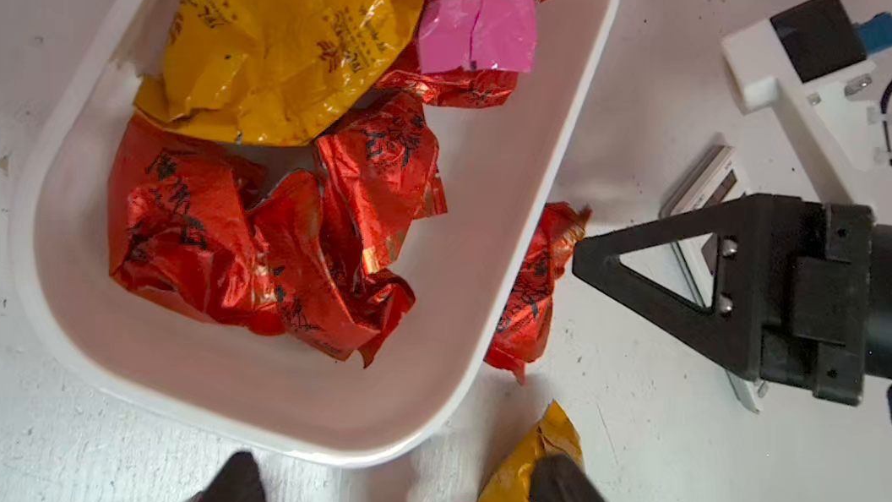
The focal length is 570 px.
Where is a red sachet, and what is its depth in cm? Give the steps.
Position in the image: (519, 341)
Edge pixels: (509, 369), (569, 206)
Size in pixels = sqrt((569 - 509)**2 + (369 - 206)**2) = 174 px
True size ~ 8.2 cm
Depth = focal length * true size / size in pixels = 570 * 8.2 / 174 = 26.9 cm
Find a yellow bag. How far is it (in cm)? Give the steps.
Position in the image: (294, 24)
Edge pixels: (172, 26), (389, 64)
Size in pixels = sqrt((389 - 172)**2 + (64 - 26)**2) = 220 px
True size ~ 7.0 cm
Depth = focal length * true size / size in pixels = 570 * 7.0 / 220 = 18.1 cm
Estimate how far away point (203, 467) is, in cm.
23.2
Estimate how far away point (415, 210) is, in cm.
22.2
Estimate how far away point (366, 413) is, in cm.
21.3
